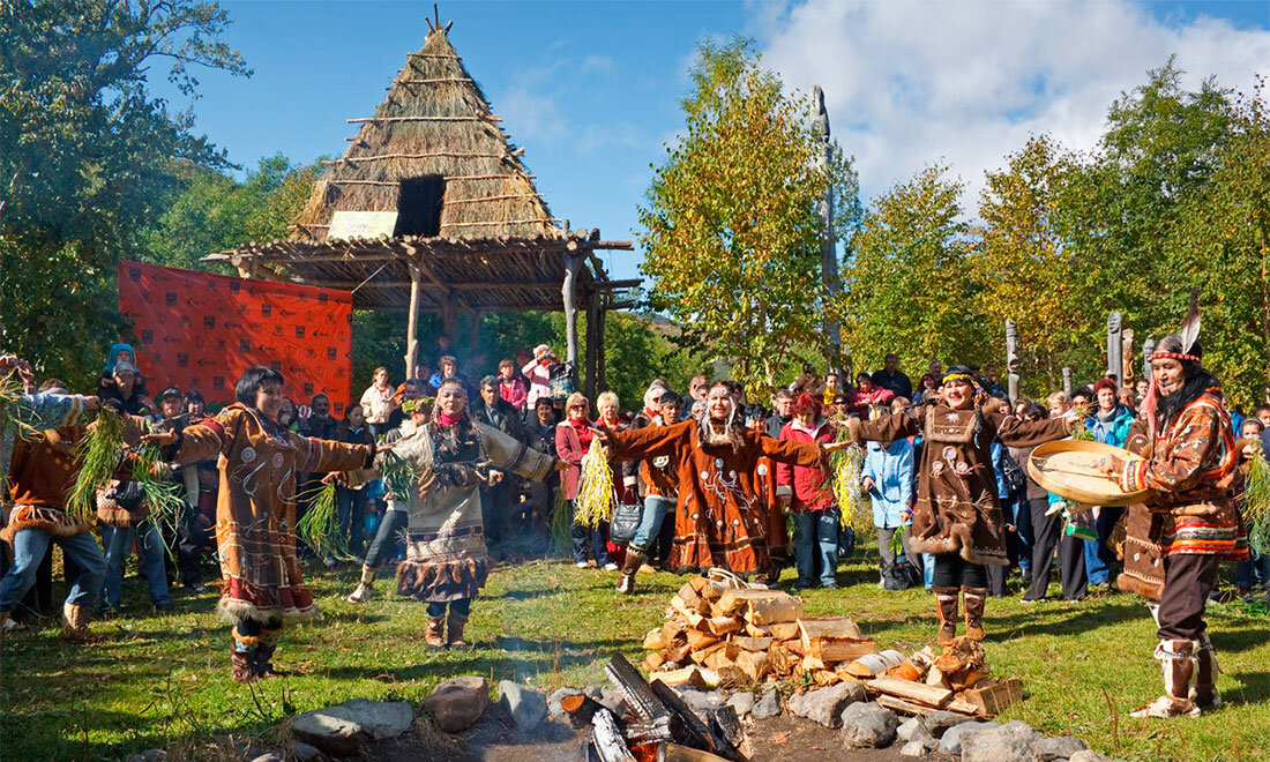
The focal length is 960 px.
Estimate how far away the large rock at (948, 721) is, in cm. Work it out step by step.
Endpoints: (933, 737), (970, 716)
Real size ≈ 23.1 cm
Size in pixels = √((970 − 933)² + (737 − 716)²) = 43 px
Distance = focal length × real size ÷ size in pixels = 960 × 23.1 ÷ 43 = 515.7 cm
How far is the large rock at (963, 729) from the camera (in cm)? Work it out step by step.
Endpoints: (938, 751), (999, 724)
Real size ≈ 34.1 cm
Size in pixels = √((999 − 938)² + (751 − 724)²) = 67 px
Distance = focal length × real size ÷ size in pixels = 960 × 34.1 ÷ 67 = 488.6 cm
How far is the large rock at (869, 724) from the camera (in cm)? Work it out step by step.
Endpoints: (841, 723), (898, 723)
Real size ≈ 30.4 cm
Size in pixels = 898 − 841 = 57 px
Distance = focal length × real size ÷ size in pixels = 960 × 30.4 ÷ 57 = 512.0 cm
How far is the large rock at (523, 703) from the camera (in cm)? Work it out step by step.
Endpoints: (522, 685), (522, 733)
Real size ≈ 26.3 cm
Size in pixels = 733 − 685 = 48 px
Distance = focal length × real size ÷ size in pixels = 960 × 26.3 ÷ 48 = 526.0 cm
